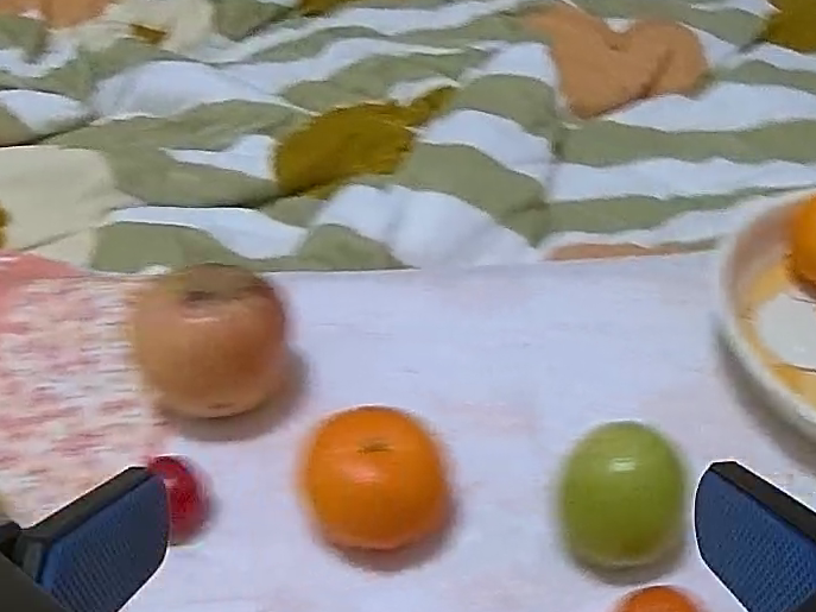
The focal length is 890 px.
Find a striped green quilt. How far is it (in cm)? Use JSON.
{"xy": [315, 114], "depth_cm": 93.2}
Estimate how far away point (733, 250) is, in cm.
42.4
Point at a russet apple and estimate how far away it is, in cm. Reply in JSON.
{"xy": [208, 340], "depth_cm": 35.3}
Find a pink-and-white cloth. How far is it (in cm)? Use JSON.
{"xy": [529, 328], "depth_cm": 43.0}
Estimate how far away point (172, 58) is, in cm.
96.5
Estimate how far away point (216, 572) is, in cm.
32.7
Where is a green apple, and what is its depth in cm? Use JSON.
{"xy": [621, 494], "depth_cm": 30.5}
